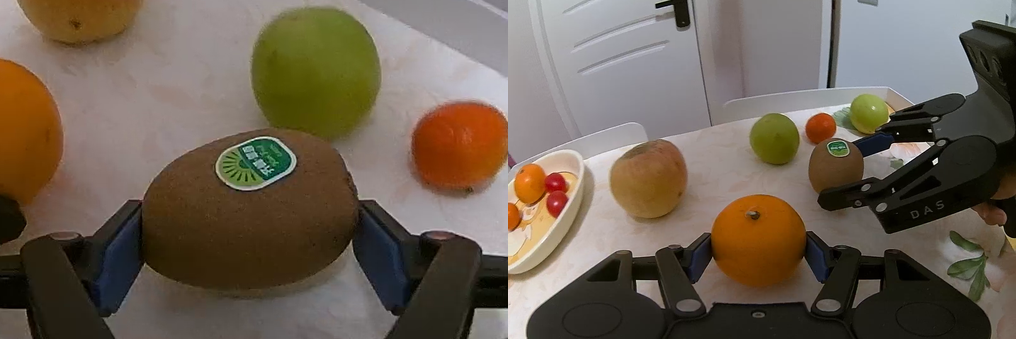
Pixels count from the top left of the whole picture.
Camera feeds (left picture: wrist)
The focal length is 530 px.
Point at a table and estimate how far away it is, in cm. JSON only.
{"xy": [184, 17], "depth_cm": 28.6}
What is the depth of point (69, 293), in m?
0.075
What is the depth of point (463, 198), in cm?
19.2
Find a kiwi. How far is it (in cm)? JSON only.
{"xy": [248, 208], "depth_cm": 12.0}
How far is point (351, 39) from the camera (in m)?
0.198
